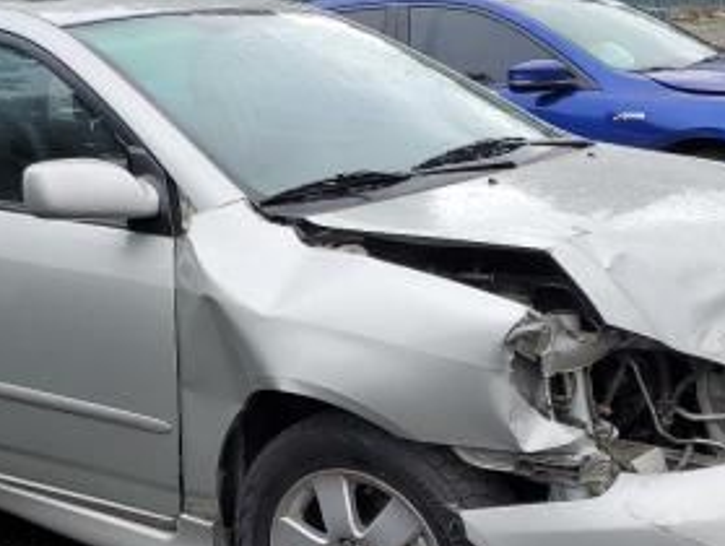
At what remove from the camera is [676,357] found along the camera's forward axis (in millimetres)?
2991

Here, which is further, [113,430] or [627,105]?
[627,105]

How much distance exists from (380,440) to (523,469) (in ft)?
1.09

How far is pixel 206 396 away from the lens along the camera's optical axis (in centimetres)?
316

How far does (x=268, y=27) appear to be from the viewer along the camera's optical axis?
4166mm

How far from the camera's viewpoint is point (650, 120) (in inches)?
258

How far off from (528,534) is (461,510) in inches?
6.4

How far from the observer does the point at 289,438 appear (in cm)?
303

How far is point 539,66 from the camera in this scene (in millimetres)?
6755

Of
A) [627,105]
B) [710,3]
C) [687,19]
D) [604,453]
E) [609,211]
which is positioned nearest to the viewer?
[604,453]

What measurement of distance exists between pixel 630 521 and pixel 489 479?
0.33m

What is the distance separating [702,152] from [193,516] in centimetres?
399

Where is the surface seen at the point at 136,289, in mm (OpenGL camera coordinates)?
(-551, -41, -3254)

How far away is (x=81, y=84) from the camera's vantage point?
3.52 metres

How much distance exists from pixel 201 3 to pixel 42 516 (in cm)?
164

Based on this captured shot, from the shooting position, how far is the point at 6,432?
11.8 ft

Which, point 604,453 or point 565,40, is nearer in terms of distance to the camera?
point 604,453

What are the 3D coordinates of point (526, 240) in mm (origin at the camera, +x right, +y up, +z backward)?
(355, 69, -2972)

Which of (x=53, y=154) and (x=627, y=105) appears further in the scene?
(x=627, y=105)

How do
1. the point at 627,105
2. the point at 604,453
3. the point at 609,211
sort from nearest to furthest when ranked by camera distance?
1. the point at 604,453
2. the point at 609,211
3. the point at 627,105

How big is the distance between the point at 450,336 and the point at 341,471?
1.43ft

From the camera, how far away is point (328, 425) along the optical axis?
2.99m

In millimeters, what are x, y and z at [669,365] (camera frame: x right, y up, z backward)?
(669, -204, -2983)
